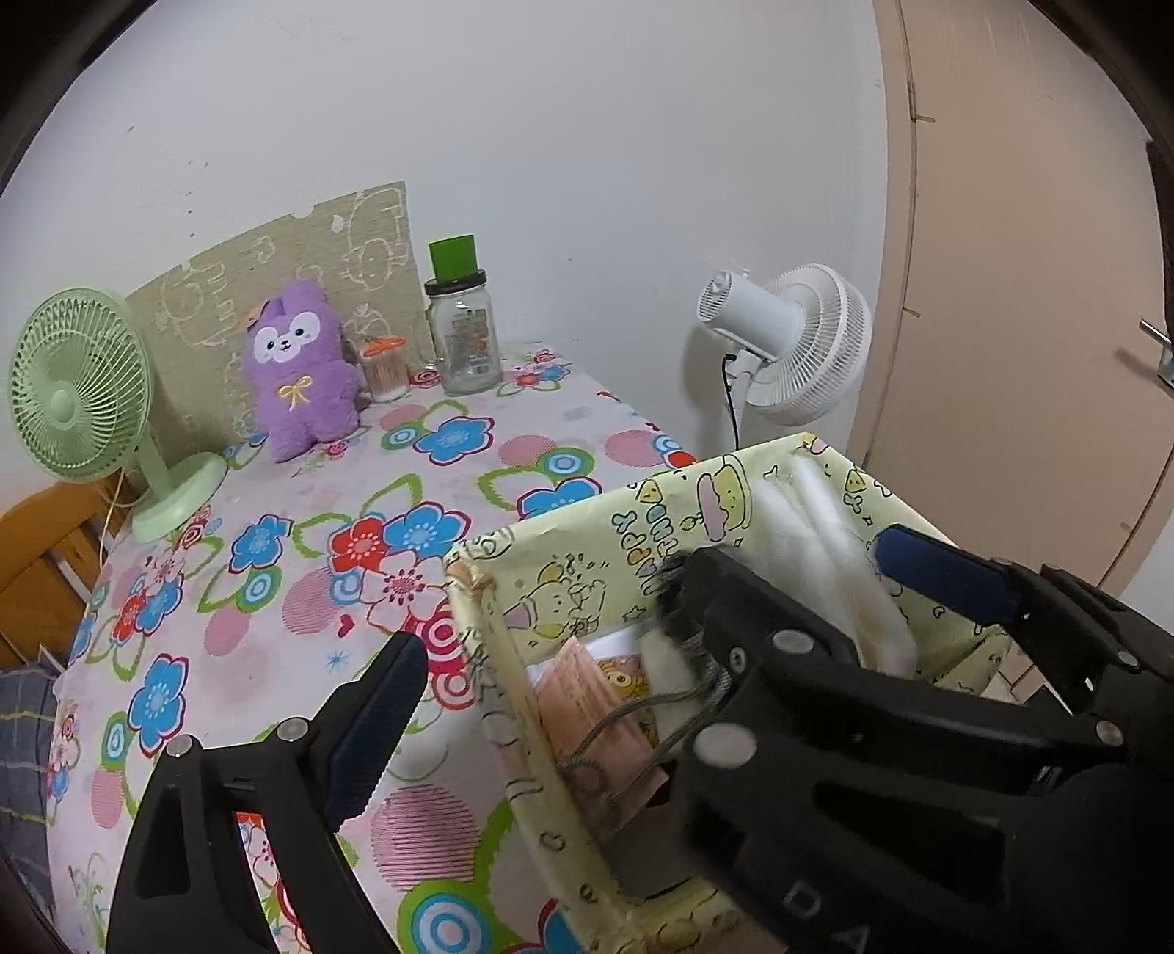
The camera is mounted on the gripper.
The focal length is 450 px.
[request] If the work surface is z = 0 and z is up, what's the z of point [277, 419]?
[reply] 51 millimetres
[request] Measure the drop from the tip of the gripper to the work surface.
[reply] 106 millimetres
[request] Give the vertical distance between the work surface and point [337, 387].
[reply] 56 millimetres
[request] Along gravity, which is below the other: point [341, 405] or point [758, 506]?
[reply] Point [341, 405]
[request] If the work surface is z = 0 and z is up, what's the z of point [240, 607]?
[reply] 0 millimetres
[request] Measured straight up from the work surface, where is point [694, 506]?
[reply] 81 millimetres
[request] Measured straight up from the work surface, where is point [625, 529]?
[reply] 84 millimetres
